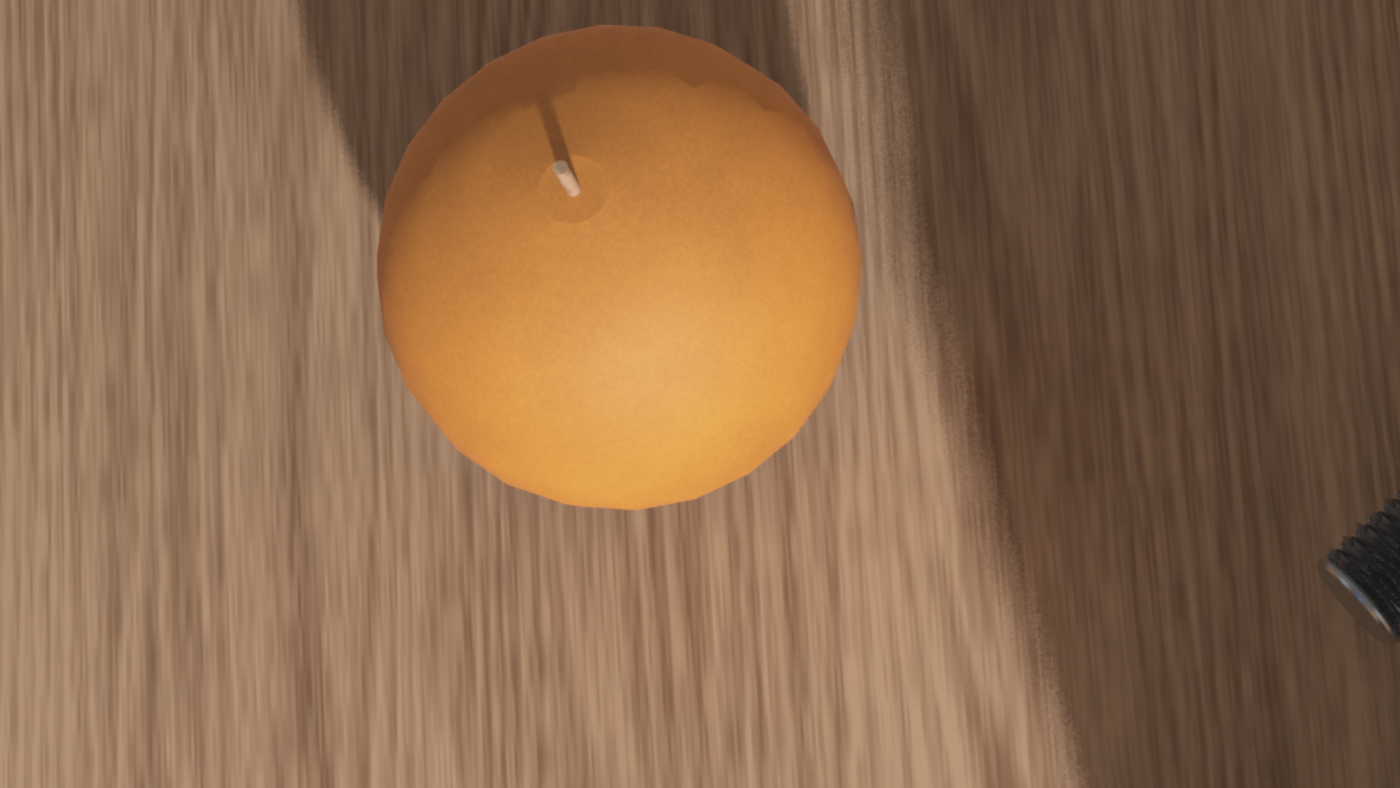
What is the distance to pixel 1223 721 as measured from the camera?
2.620 ft

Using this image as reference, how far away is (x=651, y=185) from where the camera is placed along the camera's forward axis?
767 millimetres

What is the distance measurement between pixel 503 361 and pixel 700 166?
46mm

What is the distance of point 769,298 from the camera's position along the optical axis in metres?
0.771

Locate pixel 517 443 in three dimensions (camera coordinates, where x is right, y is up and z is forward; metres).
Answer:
(-0.031, -0.008, 0.780)

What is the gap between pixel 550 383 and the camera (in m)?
0.769

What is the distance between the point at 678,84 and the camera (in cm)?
77.7

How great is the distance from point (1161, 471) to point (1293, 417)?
25 millimetres

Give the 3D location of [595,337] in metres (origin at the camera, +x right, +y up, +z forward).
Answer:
(-0.017, 0.009, 0.765)

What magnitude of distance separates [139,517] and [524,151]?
12.2 centimetres

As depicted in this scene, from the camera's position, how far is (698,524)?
82.7 cm

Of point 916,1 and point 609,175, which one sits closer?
point 609,175

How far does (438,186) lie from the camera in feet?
2.555

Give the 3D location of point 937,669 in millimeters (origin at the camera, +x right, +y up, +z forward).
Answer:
(42, -48, 811)

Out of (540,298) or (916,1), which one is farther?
(916,1)

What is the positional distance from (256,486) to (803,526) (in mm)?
102

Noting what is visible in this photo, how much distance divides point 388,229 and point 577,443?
51mm

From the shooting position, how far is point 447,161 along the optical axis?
2.559ft

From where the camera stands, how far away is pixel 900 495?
32.36 inches

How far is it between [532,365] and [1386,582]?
0.483 feet
